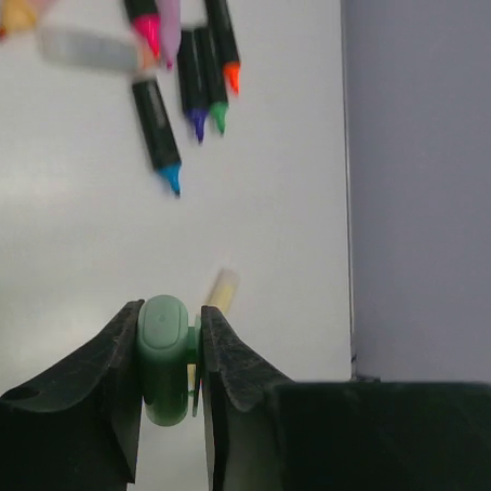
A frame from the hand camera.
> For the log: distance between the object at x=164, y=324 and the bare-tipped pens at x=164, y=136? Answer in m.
0.243
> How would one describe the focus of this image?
The image is somewhat soft and blurry, particularly towards the top.
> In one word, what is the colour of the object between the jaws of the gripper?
Green
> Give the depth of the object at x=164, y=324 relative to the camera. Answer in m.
0.123
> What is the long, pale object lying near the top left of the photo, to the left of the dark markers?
A whitish, translucent cylindrical object
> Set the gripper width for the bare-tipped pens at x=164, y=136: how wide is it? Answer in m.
0.022
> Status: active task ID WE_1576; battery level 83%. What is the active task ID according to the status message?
The active task ID is WE_1576.
